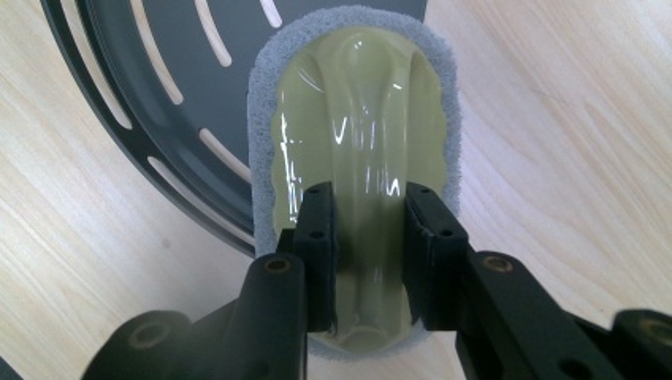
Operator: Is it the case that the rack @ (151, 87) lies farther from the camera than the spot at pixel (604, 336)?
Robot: yes
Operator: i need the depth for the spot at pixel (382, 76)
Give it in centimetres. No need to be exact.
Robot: Estimated at 10 cm.
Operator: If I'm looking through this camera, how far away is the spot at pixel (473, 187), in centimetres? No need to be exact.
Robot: Approximately 23 cm.
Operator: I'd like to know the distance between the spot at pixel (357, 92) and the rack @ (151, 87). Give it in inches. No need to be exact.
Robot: I get 7 in.
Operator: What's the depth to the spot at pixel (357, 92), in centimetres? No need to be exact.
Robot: Somewhere near 9 cm.
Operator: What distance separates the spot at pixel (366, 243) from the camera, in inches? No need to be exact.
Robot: 4 in, roughly.
